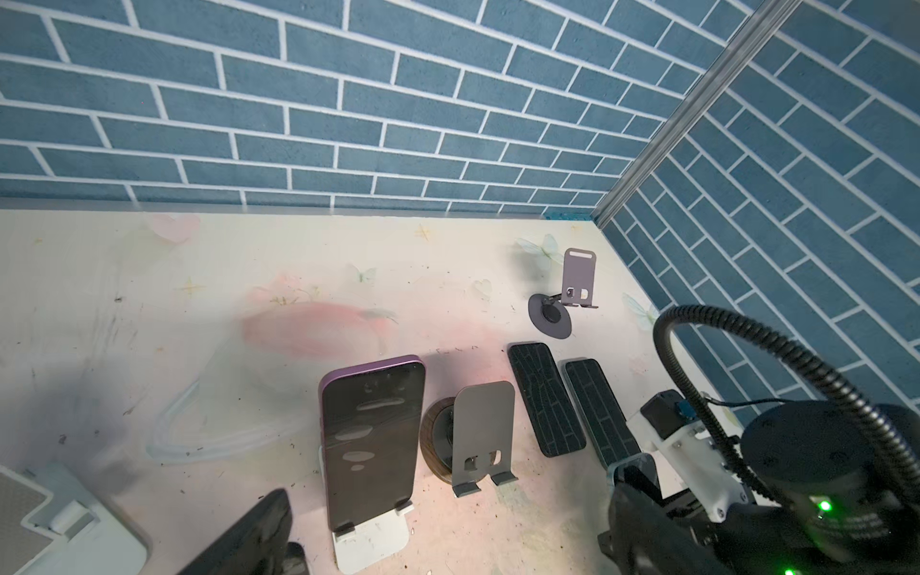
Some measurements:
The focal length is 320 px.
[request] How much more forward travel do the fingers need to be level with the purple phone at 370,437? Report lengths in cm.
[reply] Roughly 10.2 cm.
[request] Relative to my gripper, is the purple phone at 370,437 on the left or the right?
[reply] left
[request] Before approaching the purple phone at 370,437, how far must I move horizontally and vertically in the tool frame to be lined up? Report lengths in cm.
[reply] Left: 5.6 cm, down: 9.0 cm.
